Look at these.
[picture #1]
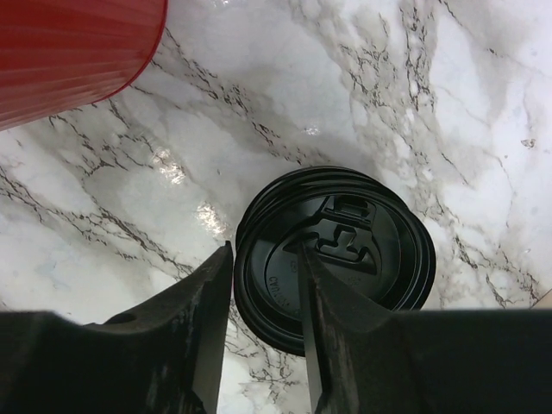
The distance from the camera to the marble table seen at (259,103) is 6.5 inches.
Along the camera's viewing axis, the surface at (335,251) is 6.4 inches out.
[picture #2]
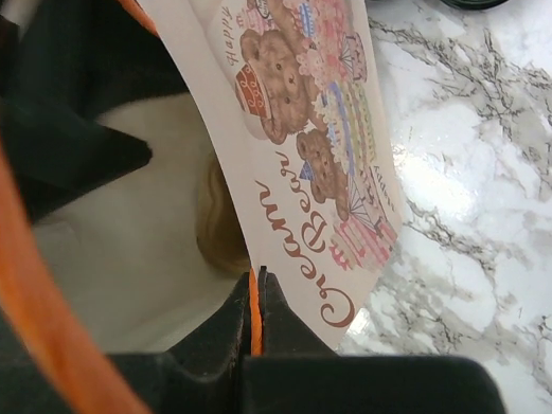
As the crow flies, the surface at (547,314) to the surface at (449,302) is 3.4 inches.
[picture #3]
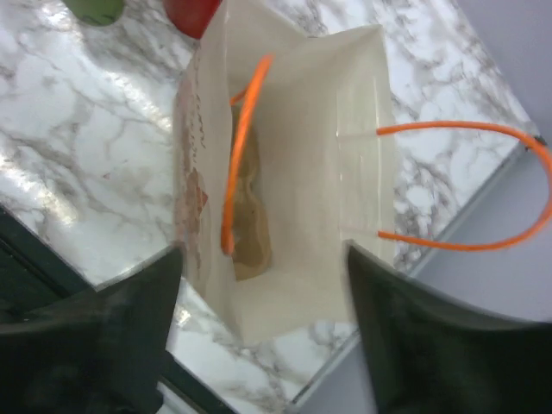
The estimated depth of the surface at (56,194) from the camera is 16.3 inches.
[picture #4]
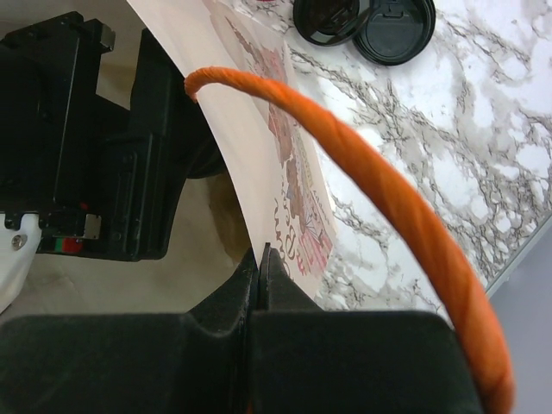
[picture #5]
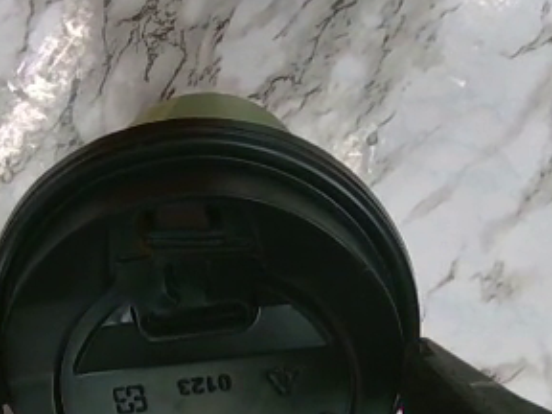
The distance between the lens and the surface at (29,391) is 5.6 inches.
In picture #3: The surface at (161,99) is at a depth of 17.5 inches.
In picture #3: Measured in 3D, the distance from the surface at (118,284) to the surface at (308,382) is 19.4 inches.
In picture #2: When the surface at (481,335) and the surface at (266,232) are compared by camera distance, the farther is the surface at (481,335).
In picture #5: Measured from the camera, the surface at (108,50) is 9.4 inches away.
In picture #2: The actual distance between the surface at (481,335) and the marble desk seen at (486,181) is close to 5.7 inches.
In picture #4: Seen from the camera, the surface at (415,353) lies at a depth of 1.2 inches.
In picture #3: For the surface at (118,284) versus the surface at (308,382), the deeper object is the surface at (308,382).
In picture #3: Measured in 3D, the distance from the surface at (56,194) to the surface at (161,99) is 7.0 inches.
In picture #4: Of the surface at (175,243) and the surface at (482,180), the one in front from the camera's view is the surface at (175,243).
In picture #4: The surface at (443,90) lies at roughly 17.1 inches from the camera.
